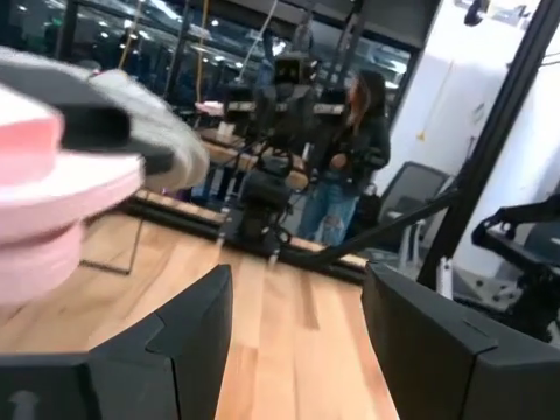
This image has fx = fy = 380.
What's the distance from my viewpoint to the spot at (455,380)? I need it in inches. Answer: 2.5 inches
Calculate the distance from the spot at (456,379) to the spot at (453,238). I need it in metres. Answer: 0.740 metres
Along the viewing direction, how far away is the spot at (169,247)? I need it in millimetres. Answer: 662 millimetres
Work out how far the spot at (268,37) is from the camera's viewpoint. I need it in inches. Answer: 149.5 inches
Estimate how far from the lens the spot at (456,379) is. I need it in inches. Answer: 2.5 inches
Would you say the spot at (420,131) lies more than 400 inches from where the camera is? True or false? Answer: False
